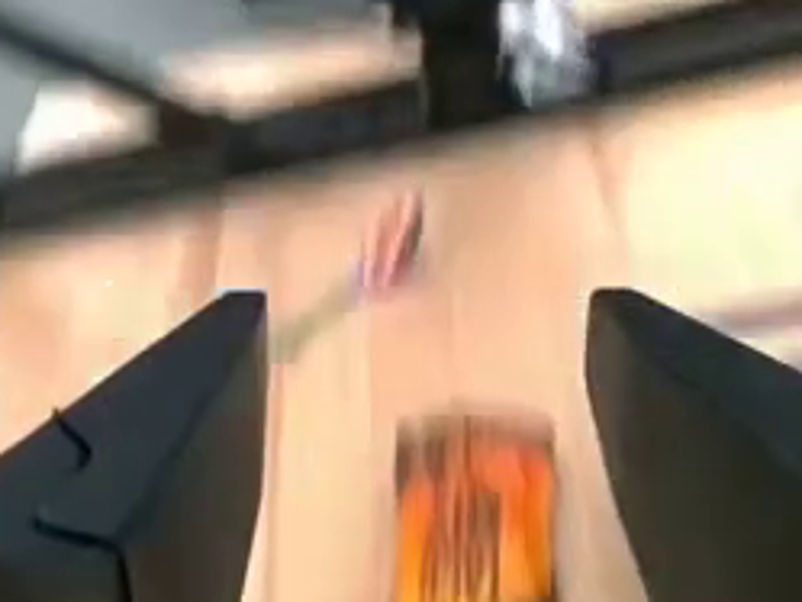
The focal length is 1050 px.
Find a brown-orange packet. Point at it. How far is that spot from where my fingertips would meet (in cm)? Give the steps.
Where the fingertips would meet: pixel (424, 329), depth ≈ 10.9 cm
Brown-orange packet: pixel (475, 536), depth ≈ 42.5 cm
Forward = object depth − fingertip depth = 42.5 − 10.9 = 31.6 cm
Right of the fingertips ≈ 5.2 cm
Down from the fingertips ≈ 13.9 cm
Total distance = √(forward² + right² + down²) = √(31.6² + 5.2² + 13.9²) = 34.9 cm
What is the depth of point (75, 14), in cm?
313.8
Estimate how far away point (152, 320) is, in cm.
62.5
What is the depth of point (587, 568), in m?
0.423
